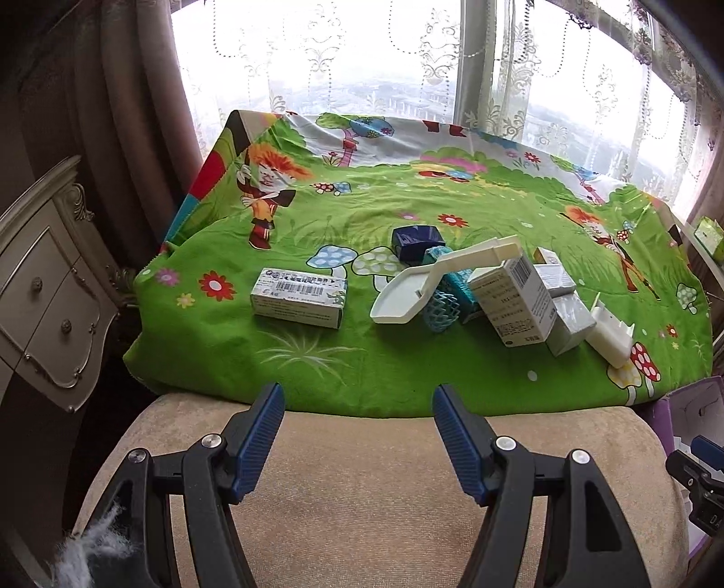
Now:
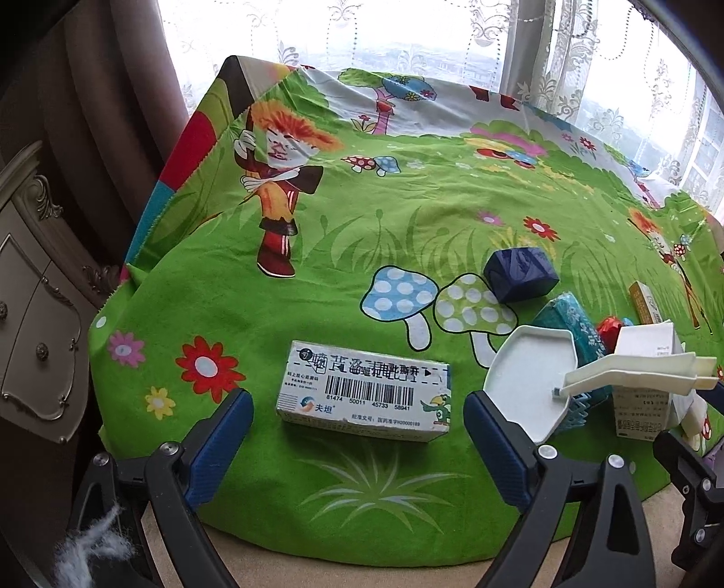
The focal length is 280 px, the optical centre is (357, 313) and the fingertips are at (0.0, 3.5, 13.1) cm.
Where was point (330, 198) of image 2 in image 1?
[298, 209]
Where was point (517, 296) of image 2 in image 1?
[410, 255]
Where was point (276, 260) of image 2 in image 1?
[260, 241]
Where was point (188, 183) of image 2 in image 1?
[208, 196]
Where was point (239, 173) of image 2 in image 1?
[239, 194]
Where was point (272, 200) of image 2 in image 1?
[260, 209]
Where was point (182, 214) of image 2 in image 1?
[203, 215]
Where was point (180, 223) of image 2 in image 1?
[201, 221]
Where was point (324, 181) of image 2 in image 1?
[296, 199]
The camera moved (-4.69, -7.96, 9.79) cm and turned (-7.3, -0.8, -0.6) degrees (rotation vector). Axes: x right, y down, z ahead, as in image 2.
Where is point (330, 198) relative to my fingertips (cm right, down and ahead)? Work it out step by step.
Match in image 1: (298, 209)
Lens distortion: too large to triangulate
Estimated depth ≈ 22.6 cm
Right of the camera ≈ -2.3 cm
Down from the camera ≈ -9.9 cm
From the fingertips = (right, down, depth) - fingertips = (-2.3, -9.9, 22.6) - (0.0, 3.5, 13.1) = (-2.3, -13.4, 9.5) cm
Between the fingers? no
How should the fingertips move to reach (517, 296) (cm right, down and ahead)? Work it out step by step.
Match in image 1: (410, 255)
Lens distortion: too large to triangulate
Estimated depth ≈ 16.3 cm
Right of the camera ≈ 10.6 cm
Down from the camera ≈ -1.1 cm
From the fingertips = (right, down, depth) - fingertips = (10.6, -1.1, 16.3) - (0.0, 3.5, 13.1) = (10.6, -4.6, 3.2) cm
Between the fingers? no
